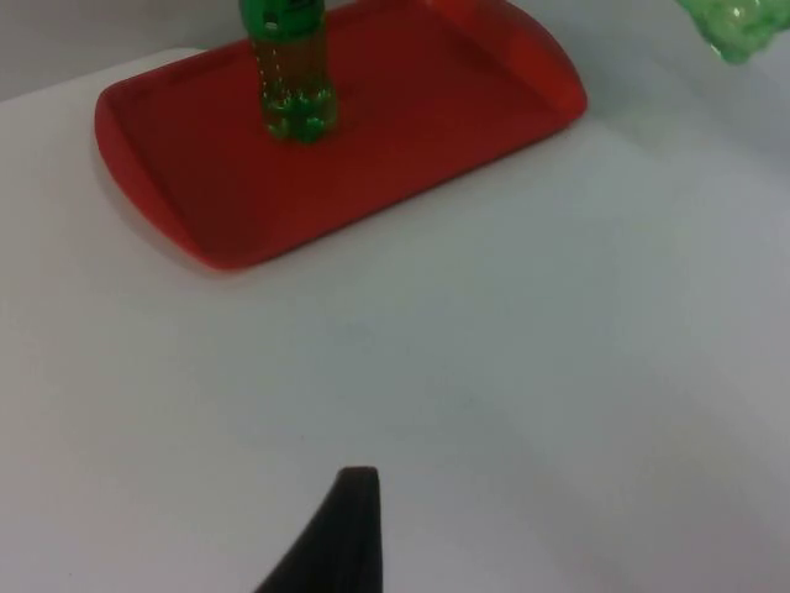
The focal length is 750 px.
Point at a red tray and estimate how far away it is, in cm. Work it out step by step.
Pixel: (448, 85)
Edges: (127, 195), (552, 38)
Size in the image = sqrt((552 - 127)^2 + (195 - 38)^2) = 453 px
Real size ≈ 37.8 cm
Distance from the camera = focal length * real size / size in the image = 750 * 37.8 / 453 = 62.6 cm
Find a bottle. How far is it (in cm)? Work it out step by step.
Pixel: (286, 30)
Edges: (260, 73), (326, 64)
Size in the image = sqrt((326 - 260)^2 + (73 - 64)^2) = 67 px
Real size ≈ 5.0 cm
Distance from the camera = focal length * real size / size in the image = 750 * 5.0 / 67 = 56.0 cm
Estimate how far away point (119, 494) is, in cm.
42.2
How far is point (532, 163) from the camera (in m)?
0.599
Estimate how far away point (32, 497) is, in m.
0.421
